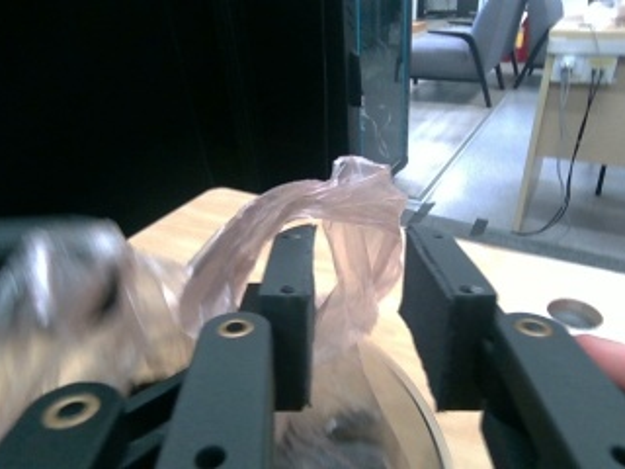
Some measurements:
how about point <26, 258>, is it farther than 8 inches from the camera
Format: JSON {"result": false}
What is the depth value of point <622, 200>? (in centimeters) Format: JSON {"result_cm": 179}
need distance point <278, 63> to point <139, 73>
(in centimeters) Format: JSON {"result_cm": 43}
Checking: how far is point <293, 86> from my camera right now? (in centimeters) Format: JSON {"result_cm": 143}
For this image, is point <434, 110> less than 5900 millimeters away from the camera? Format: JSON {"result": true}
